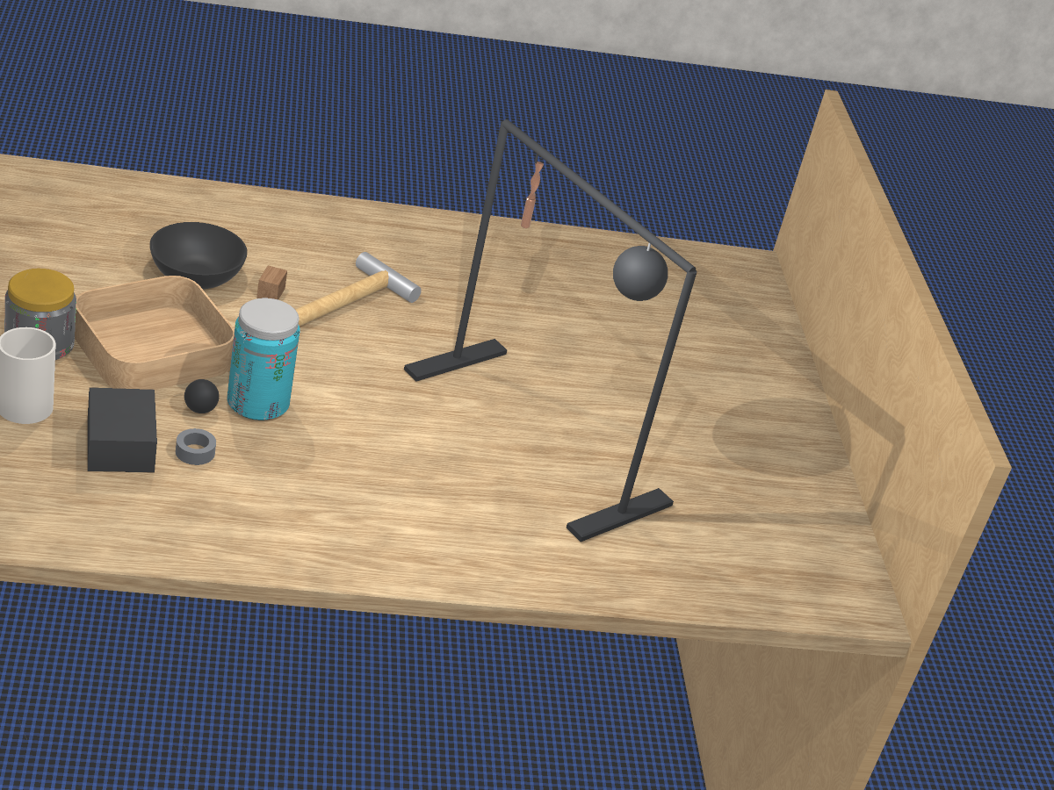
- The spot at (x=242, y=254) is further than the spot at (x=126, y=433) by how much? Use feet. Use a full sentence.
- Measured from the camera, the spot at (x=242, y=254) sits behind the spot at (x=126, y=433) by 1.2 feet.
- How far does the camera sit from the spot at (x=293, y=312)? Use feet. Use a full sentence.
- From the look of it, the spot at (x=293, y=312) is 7.4 feet from the camera.
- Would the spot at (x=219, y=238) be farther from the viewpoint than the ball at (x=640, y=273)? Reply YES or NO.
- YES.
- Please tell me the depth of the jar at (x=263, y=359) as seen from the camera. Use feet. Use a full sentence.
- From the lens, the jar at (x=263, y=359) is about 7.3 feet away.
